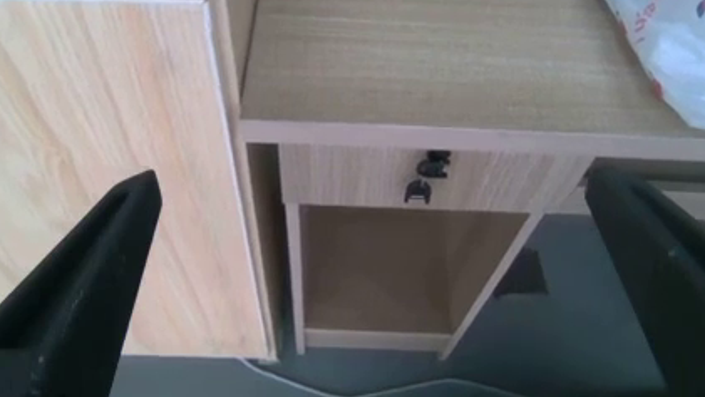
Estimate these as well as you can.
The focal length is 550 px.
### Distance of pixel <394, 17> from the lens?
0.517 m, roughly.

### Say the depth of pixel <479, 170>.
Somewhere near 0.512 m.

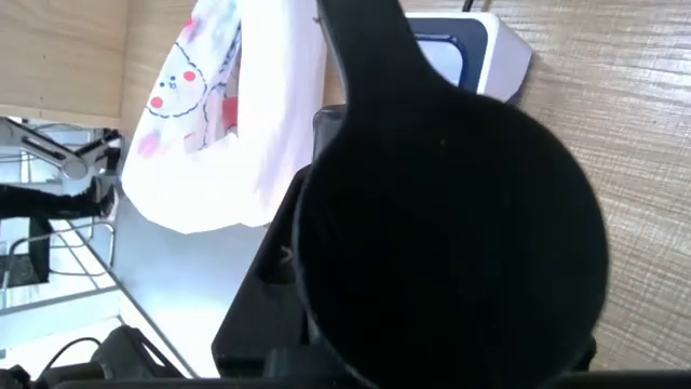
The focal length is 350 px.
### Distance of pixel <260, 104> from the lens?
0.254 m, roughly.

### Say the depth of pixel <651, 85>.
Somewhere near 0.182 m.

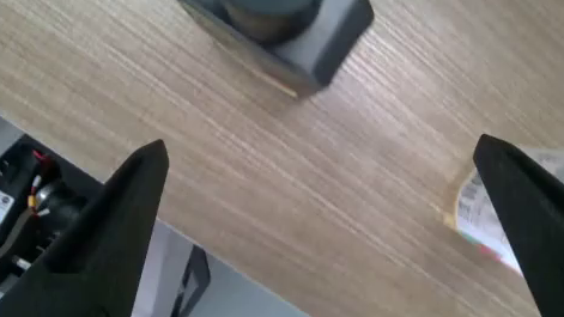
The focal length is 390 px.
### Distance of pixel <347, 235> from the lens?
0.230 m, roughly.

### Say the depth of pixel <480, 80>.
Somewhere near 0.223 m.

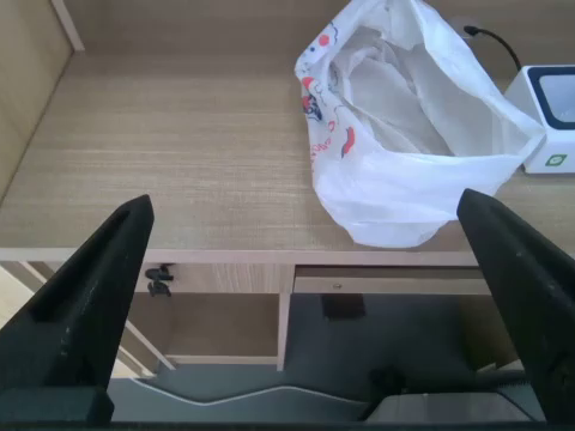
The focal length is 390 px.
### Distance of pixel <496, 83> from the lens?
0.540 m, roughly.

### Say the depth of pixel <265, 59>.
Somewhere near 0.549 m.

